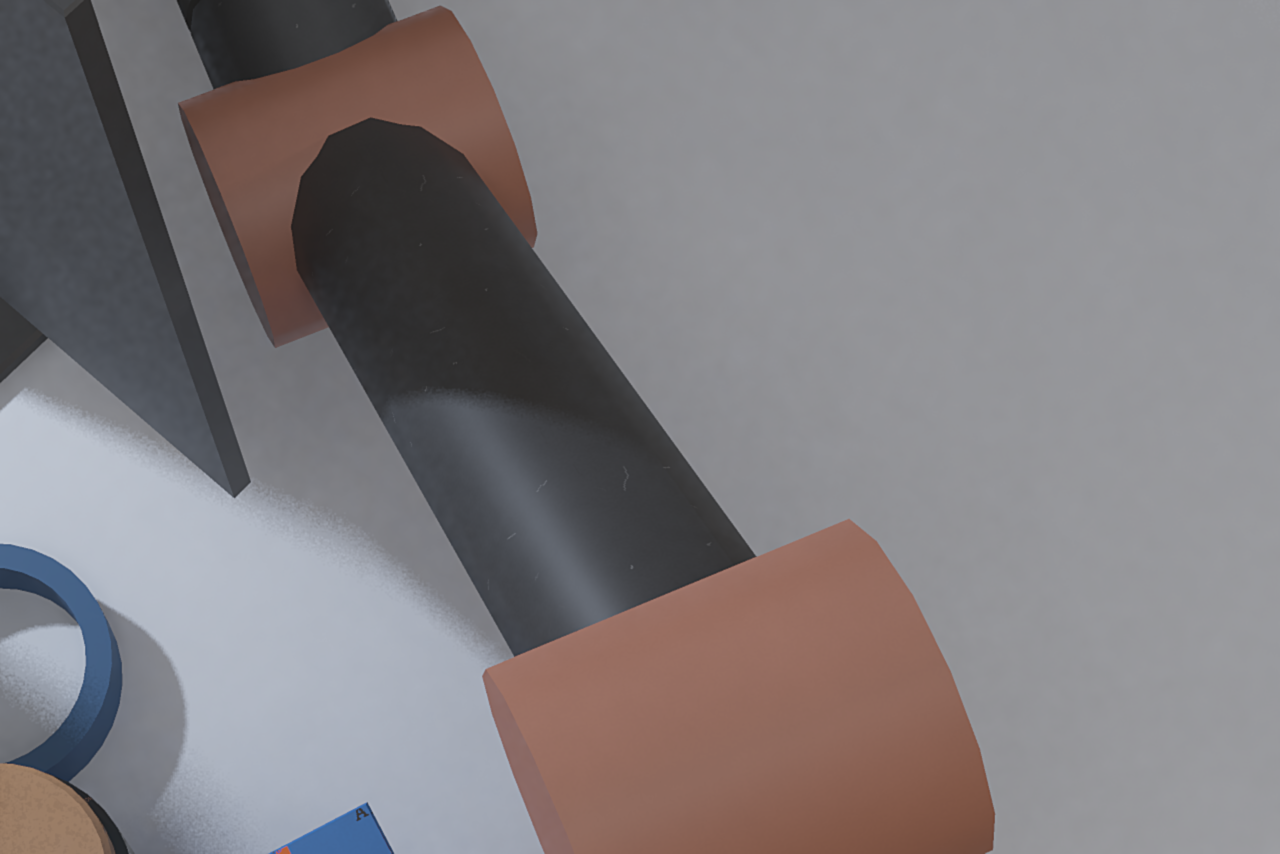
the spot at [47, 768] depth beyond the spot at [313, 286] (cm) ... 15.2
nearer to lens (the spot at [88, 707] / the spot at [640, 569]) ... spot at [640, 569]
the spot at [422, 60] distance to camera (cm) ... 87.6
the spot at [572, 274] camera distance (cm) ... 110.1
